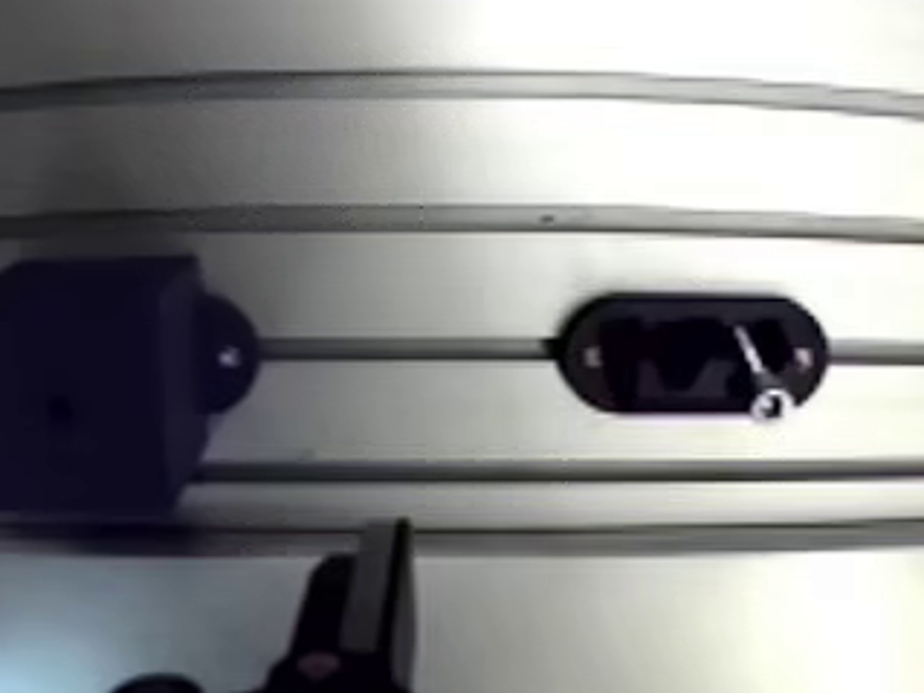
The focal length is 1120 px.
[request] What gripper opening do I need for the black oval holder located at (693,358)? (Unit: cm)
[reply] 4.5 centimeters.
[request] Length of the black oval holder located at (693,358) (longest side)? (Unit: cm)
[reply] 11.0 centimeters.
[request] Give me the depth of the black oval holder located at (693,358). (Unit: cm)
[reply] 39.8 centimeters.
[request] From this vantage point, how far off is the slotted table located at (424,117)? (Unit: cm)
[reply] 39.1 centimeters.
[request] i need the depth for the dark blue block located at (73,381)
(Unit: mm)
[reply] 344 millimeters.
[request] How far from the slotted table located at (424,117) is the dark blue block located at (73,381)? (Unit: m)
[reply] 0.155 meters.
